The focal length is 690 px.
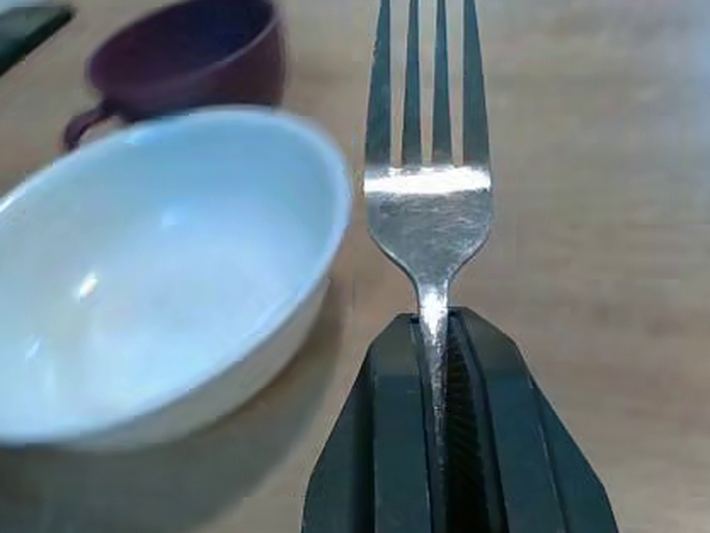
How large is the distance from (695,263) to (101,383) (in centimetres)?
20.6

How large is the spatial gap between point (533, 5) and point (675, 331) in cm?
24.3

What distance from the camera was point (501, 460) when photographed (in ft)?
0.233

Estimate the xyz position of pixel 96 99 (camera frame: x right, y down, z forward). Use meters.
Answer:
(-0.171, -0.110, 0.450)

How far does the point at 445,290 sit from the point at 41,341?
0.186 m

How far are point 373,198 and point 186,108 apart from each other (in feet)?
0.551

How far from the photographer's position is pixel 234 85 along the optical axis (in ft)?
0.901

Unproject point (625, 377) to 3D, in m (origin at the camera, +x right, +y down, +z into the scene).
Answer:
(0.080, 0.033, 0.205)

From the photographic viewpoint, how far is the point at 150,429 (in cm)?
19.0

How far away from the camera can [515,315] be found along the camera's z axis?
0.230 m

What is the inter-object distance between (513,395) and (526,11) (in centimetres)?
35.4

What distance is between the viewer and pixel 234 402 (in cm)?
21.1

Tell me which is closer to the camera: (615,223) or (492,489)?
(492,489)

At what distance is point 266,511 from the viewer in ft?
0.653

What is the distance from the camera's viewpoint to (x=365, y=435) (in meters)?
0.077

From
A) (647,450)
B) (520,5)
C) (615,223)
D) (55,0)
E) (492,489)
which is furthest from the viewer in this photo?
(55,0)

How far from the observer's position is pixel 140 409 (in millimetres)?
176

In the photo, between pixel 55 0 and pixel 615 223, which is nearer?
pixel 615 223

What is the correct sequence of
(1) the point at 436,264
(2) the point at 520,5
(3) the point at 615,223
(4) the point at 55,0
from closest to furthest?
(1) the point at 436,264 < (3) the point at 615,223 < (2) the point at 520,5 < (4) the point at 55,0

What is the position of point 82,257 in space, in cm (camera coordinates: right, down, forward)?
(-10.6, -0.3, 26.8)

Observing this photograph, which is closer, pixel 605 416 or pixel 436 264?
pixel 436 264

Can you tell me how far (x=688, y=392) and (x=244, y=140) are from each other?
179mm

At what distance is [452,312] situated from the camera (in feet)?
0.356
